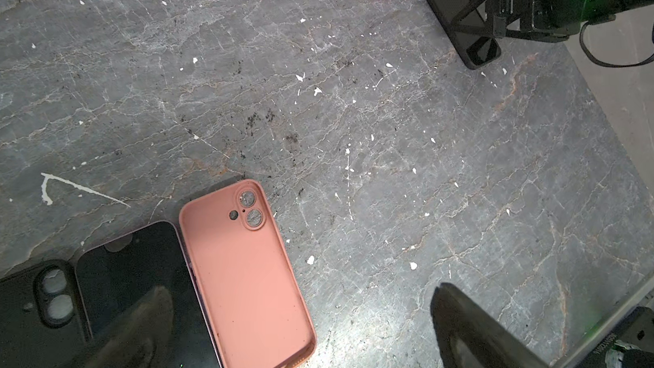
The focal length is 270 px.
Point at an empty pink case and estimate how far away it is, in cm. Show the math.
Position in the image: (248, 281)
Endpoints: (202, 304), (293, 273)
Size in pixels = √((293 − 202)² + (304 − 273)²) = 96 px
Physical size ≈ 7.8 cm
Depth = focal length × physical size / size in pixels = 270 × 7.8 / 96 = 21.9 cm
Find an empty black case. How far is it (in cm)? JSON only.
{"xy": [12, 332], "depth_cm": 18.4}
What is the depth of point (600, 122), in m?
0.450
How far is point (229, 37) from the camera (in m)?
0.297
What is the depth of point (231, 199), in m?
0.248
